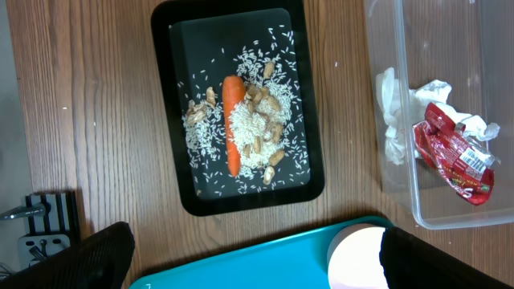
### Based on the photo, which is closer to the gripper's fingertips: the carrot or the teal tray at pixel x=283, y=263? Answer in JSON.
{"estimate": "carrot"}

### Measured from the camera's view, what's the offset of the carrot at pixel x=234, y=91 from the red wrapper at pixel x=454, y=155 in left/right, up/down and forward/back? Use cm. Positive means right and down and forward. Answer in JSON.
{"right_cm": -25.9, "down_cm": -8.0, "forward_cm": 2.7}

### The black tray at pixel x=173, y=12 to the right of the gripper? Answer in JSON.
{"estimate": false}

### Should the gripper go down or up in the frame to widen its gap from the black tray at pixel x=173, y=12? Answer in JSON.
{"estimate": "down"}

